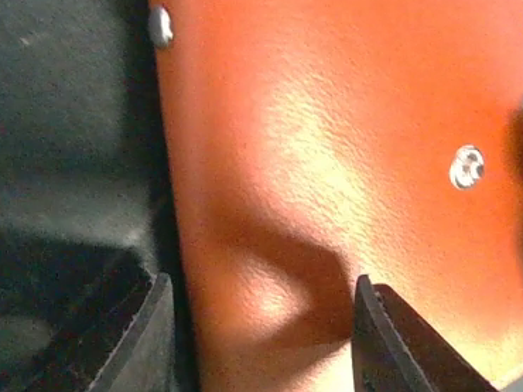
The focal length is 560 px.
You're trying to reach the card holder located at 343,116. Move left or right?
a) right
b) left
a)
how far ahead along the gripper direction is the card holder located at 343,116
0.4 in
